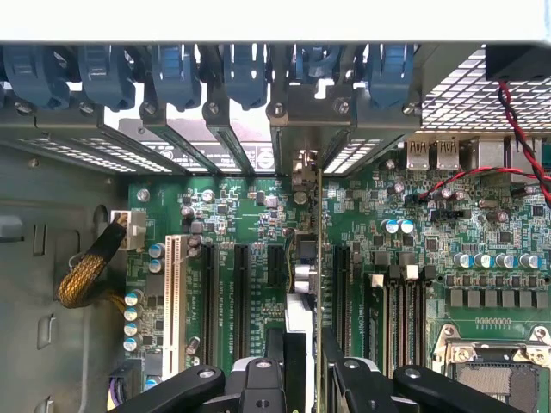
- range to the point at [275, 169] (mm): 200
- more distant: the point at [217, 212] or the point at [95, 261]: point at [217, 212]
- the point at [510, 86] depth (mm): 120
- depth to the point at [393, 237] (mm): 213
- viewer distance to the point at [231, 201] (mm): 216
